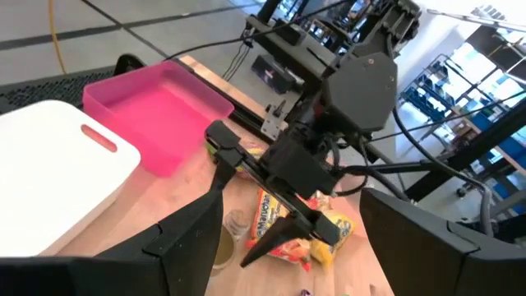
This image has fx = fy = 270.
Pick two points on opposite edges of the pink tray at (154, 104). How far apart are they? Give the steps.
Real size ≈ 19.6 cm
Edge pixels: (123, 75), (200, 147)
Size in the image = sqrt((200 - 123)^2 + (147 - 75)^2) = 105 px
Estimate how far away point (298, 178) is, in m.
0.236
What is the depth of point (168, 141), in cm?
52.1
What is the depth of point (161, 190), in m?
0.434
